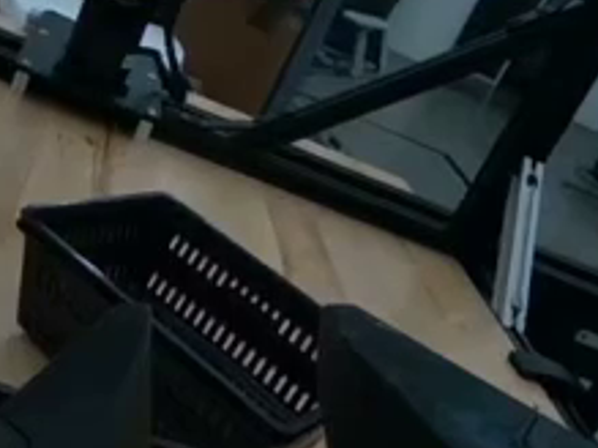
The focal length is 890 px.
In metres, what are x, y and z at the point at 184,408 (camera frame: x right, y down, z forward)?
(-0.048, 0.076, 0.363)

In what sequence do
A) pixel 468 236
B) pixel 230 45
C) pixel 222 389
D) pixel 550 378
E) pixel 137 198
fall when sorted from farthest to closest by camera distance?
pixel 230 45, pixel 468 236, pixel 550 378, pixel 137 198, pixel 222 389

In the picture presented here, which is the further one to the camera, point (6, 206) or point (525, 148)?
point (525, 148)

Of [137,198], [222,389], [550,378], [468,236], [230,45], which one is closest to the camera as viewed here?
[222,389]

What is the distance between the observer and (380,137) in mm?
3442

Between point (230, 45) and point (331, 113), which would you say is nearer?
point (331, 113)

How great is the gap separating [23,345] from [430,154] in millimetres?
3165

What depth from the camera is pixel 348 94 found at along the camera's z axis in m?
0.77

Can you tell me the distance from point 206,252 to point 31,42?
13.09 inches

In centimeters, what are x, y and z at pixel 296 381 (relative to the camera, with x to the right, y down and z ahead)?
(-0.3, 7.9, 45.7)

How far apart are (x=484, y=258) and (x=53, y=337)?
19.10 inches

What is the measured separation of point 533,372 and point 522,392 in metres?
0.03

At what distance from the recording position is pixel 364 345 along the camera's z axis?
0.10 m

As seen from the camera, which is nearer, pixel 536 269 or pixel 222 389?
pixel 222 389

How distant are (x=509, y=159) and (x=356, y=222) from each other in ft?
0.46

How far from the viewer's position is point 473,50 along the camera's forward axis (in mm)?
759

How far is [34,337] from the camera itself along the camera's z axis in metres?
0.40

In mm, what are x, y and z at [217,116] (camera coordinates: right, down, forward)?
(-75, -97, 789)

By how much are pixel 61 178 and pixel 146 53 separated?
0.699 ft

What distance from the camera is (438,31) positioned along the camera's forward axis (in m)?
4.22

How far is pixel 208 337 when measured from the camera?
477mm

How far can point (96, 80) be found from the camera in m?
0.70

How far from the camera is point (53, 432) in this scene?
0.07 m
